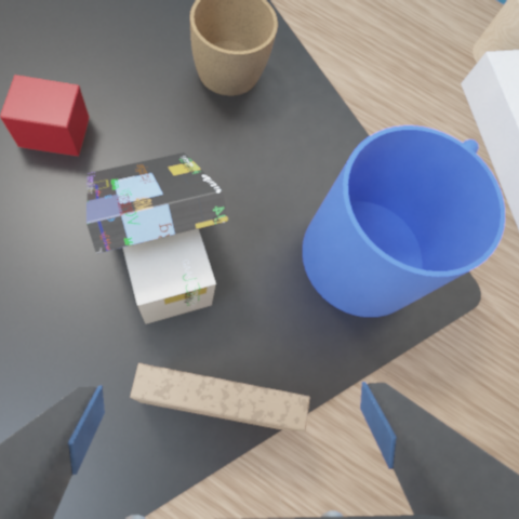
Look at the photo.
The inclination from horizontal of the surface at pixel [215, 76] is 83 degrees.
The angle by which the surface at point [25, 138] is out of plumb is 0 degrees.
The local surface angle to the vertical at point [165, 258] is 90 degrees.
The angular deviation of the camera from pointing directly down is 21 degrees.
